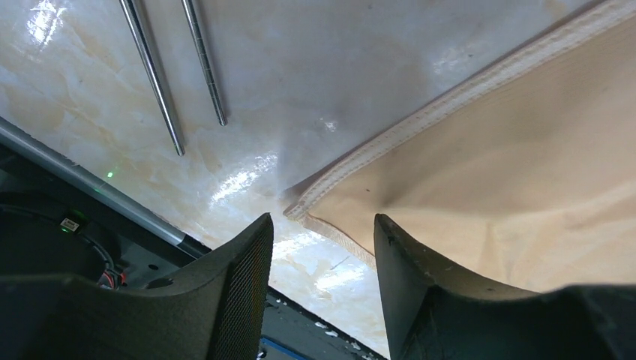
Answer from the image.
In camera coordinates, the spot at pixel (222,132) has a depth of 133mm.
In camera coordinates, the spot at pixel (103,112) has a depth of 132mm.
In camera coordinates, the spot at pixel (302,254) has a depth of 190mm.
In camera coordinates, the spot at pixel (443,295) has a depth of 62mm.
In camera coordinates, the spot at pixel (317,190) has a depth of 151mm.
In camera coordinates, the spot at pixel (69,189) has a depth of 167mm.
